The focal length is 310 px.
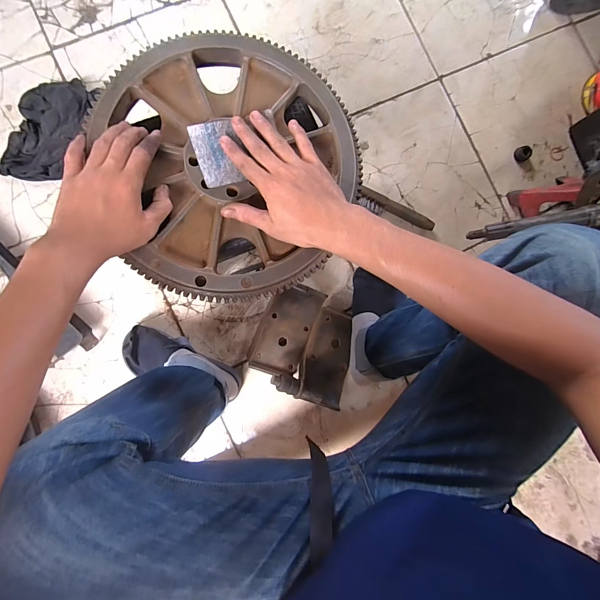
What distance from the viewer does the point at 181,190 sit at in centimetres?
34.0

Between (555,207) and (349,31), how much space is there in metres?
0.643

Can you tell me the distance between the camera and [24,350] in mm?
222

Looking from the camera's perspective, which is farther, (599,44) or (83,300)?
(599,44)

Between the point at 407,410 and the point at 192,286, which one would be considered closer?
the point at 192,286

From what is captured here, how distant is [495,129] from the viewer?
73.1 centimetres

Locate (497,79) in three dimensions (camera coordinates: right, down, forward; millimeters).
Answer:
(477, -539, 731)

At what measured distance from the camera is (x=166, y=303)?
2.159 ft

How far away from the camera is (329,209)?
30.6cm

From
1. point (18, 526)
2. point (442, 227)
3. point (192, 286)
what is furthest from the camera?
point (442, 227)

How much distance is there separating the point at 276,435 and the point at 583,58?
1173mm

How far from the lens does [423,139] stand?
717 mm

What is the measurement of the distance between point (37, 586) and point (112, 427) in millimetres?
119

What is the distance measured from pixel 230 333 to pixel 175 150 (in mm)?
415

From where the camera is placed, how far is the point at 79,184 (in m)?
0.277

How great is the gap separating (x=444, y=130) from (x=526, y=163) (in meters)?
0.218

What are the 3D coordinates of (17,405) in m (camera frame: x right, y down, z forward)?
(-0.197, 0.072, 0.212)

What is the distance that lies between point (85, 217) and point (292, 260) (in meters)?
0.205

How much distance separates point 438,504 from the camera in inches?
12.33

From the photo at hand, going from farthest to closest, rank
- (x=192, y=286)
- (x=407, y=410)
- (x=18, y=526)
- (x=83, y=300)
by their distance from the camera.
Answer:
(x=83, y=300) > (x=407, y=410) > (x=192, y=286) > (x=18, y=526)

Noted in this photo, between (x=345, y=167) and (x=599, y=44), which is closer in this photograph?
(x=345, y=167)

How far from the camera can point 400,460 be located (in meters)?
0.394

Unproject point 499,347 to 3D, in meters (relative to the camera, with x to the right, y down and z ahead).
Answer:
(0.168, 0.039, 0.273)
